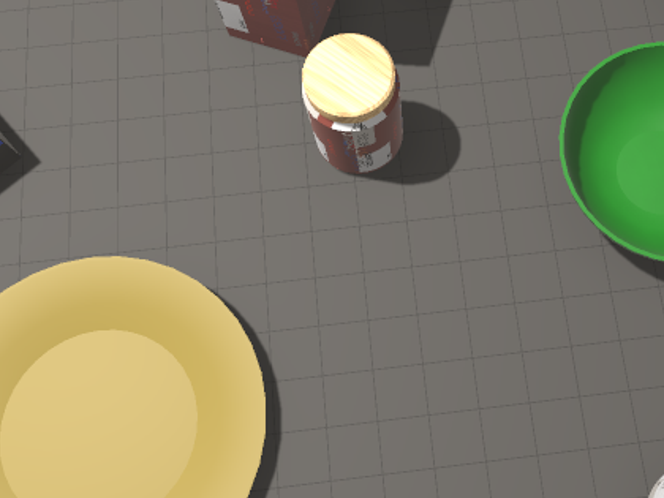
Seen from the camera, the plate at (89, 437) lies at a depth of six hundred forty-four millimetres.
In this image, the depth of the spot at pixel (16, 27) is roughly seven hundred forty-one millimetres.
From the lens, the spot at pixel (579, 51) is about six hundred eighty-nine millimetres away.
